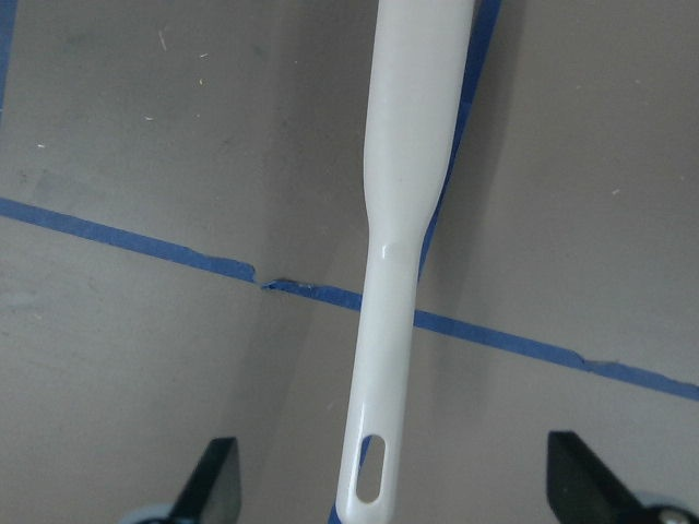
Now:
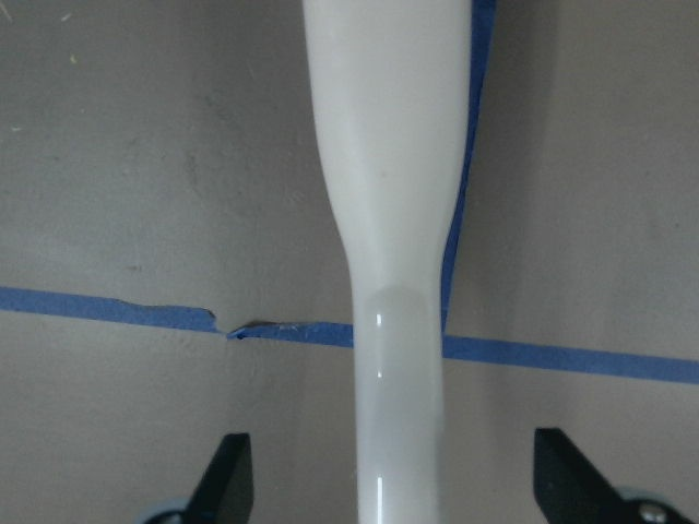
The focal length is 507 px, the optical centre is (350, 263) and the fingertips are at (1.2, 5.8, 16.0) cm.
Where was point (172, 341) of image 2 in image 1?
[220, 284]
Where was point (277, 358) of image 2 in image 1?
[293, 308]
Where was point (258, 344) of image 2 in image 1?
[281, 295]
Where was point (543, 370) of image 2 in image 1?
[473, 343]
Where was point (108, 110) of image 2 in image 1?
[216, 118]
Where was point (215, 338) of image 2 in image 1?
[252, 287]
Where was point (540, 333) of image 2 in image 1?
[474, 316]
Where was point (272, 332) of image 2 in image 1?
[293, 288]
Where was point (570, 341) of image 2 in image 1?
[493, 324]
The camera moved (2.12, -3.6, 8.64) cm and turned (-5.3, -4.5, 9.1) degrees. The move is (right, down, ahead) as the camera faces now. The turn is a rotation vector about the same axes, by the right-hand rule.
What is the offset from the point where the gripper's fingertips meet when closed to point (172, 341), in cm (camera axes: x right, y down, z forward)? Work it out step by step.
Match in image 1: (220, 284)
Lens distortion: small
With the camera's turn undone = (220, 284) rotated by (5.3, 4.5, -9.1) degrees = (263, 254)
Shift in x = 263 − 172 = 91 px
Pixels from centre = 263 − 350 = -87 px
Depth = (focal length × move right − pixels from centre × move ahead) / shift = (507 × 2.12 − (-87) × 8.64) / 91 = (1074.84 − (-751.68)) / 91 = 1826.52 / 91 = 20.1 cm
Right of the camera = (x − centre x) × depth / focal length = (172 − 350) × 20.1 / 507 = -7.1 cm
Down from the camera = (y − centre y) × depth / focal length = (341 − 263) × 20.1 / 507 = 3.1 cm
From the fingertips = (right, down, depth) − fingertips = (-7.1, 3.1, 20.1) − (1.2, 5.8, 16.0) = (-8.3, -2.7, 4.1) cm
Between the fingers? no
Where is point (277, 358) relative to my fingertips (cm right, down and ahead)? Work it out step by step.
Match in image 1: (293, 308)
Lens distortion: small
With the camera's turn undone = (293, 308) rotated by (5.3, 4.5, -9.1) degrees = (337, 266)
Shift in y = 266 − 358 = -92 px
Pixels from centre = 266 − 263 = 3 px
Depth = (focal length × move down − pixels from centre × move ahead) / shift = (507 × (-3.6) − 3 × 8.64) / (-92) = (-1825.2 − 25.92) / (-92) = -1851.12 / (-92) = 20.1 cm
Right of the camera = (x − centre x) × depth / focal length = (277 − 350) × 20.1 / 507 = -2.9 cm
Down from the camera = (y − centre y) × depth / focal length = (358 − 263) × 20.1 / 507 = 3.8 cm
From the fingertips = (right, down, depth) − fingertips = (-2.9, 3.8, 20.1) − (1.2, 5.8, 16.0) = (-4.1, -2.0, 4.1) cm
Between the fingers? no
